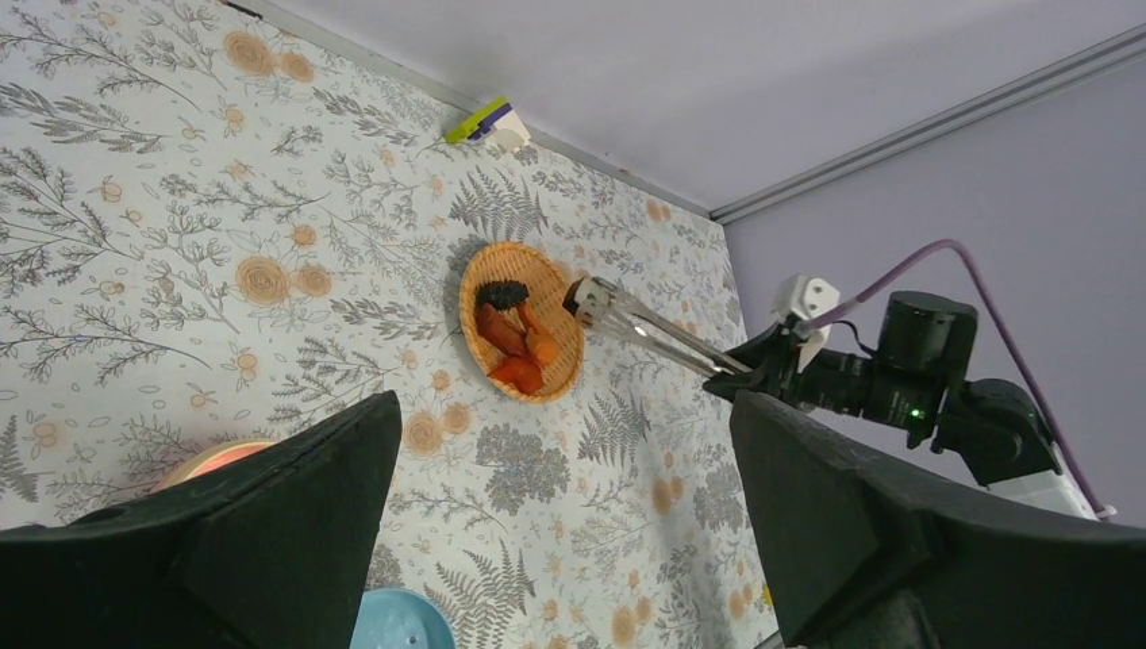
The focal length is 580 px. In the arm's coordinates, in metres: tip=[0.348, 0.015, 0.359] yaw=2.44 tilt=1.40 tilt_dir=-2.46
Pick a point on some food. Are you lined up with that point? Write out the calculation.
Food: at (499, 330)
Going straight down, the gripper lands at: (173, 521)
Gap right in the image ≈ 0.227 m
Gap up in the image ≈ 0.204 m
Image right, in the arm's axes = (cos(yaw), sin(yaw)) = (cos(2.44), sin(2.44)) = (-0.764, 0.645)
Image up, in the arm's axes = (-sin(yaw), cos(yaw)) = (-0.645, -0.764)
Move = gap right × image right + gap up × image up = 0.227 × (-0.764, 0.645) + 0.204 × (-0.645, -0.764) = (-0.305, -0.009) m
Goal = tip + move = (0.348, 0.015) + (-0.305, -0.009) = (0.043, 0.006) m
Length of the move = √((-0.305)² + (-0.009)²) = 0.305 m
Lined up (within 0.02 m)? 0.305 ≥ 0.02, so no
